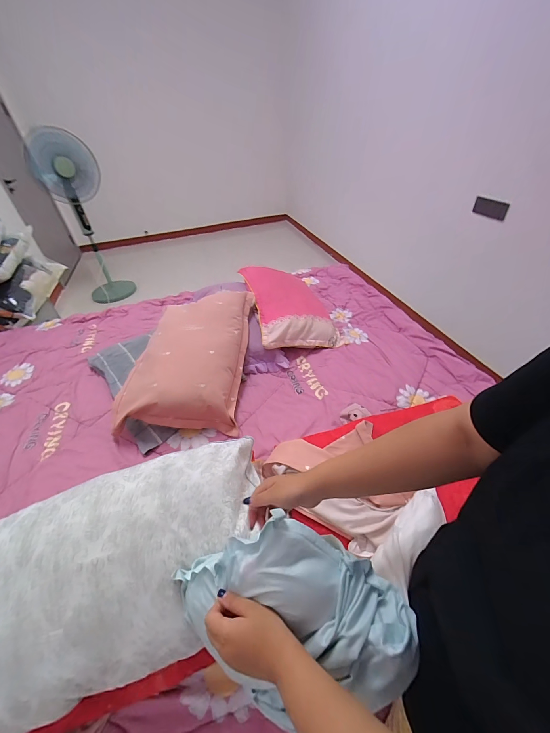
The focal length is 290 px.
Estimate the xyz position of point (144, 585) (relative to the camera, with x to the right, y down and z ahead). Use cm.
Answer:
(-21.0, 35.3, 47.3)

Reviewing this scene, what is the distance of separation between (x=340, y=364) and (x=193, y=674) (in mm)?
952

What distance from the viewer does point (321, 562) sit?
1.222ft

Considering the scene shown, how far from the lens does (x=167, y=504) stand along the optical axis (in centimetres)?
55.7

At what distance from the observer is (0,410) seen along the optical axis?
3.619ft

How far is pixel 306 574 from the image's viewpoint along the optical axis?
360 millimetres

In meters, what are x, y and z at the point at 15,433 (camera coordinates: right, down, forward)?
(-0.902, 0.233, 1.018)

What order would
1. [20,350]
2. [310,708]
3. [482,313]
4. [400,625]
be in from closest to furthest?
1. [310,708]
2. [400,625]
3. [20,350]
4. [482,313]

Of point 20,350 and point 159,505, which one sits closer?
point 159,505

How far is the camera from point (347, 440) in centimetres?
84.4

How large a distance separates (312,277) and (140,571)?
150.8 centimetres

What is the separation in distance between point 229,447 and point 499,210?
1553 mm

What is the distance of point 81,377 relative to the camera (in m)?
1.235

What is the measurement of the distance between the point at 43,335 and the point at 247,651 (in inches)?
65.66

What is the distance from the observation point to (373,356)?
119.0 centimetres

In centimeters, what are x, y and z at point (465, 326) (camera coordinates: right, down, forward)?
(118.4, -25.0, 182.0)

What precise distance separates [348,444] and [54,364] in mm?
1291

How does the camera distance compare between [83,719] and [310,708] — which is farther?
[83,719]

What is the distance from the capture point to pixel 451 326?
1.858 meters

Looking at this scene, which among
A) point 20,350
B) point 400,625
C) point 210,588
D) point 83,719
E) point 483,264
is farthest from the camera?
point 483,264

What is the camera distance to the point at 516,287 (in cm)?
160.2

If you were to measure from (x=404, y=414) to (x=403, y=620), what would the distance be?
64.3 cm

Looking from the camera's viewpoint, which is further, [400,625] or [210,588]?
[210,588]
